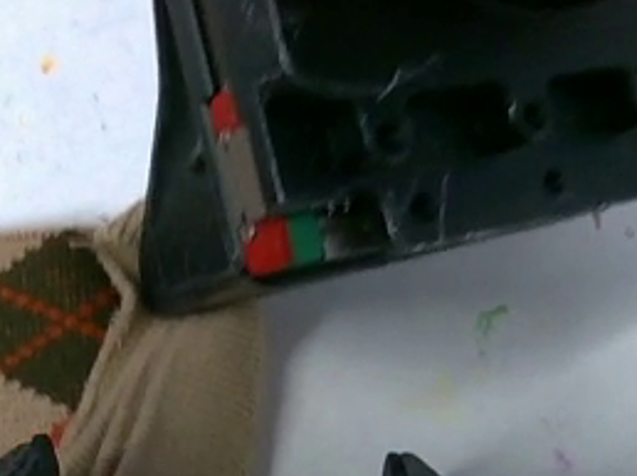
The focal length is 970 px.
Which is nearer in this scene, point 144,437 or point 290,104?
point 290,104

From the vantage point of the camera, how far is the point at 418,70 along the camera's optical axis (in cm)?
10.0

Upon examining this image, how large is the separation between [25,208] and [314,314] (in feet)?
0.214

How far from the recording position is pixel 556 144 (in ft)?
0.377

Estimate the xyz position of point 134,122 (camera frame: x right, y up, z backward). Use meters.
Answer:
(-0.039, 0.024, -0.206)

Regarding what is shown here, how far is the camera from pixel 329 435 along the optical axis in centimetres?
18.5

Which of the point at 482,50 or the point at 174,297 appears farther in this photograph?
the point at 174,297

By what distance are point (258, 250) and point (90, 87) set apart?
118mm

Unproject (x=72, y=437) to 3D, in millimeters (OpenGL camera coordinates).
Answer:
(-46, -37, -175)

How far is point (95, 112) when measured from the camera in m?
0.207

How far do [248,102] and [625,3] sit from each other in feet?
0.160

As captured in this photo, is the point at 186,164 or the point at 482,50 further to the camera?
the point at 186,164

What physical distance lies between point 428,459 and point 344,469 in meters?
0.016

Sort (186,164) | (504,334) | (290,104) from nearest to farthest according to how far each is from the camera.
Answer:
(290,104)
(186,164)
(504,334)

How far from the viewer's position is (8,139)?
207mm

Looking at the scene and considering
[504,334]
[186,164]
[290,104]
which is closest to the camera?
[290,104]

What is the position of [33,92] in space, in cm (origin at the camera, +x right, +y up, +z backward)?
(-6.2, 3.1, -20.9)

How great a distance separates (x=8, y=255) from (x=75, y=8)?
0.060 meters

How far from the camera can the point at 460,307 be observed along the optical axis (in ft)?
0.625

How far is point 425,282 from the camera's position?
192 millimetres

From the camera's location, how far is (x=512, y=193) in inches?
4.35

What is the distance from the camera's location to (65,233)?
0.628 feet
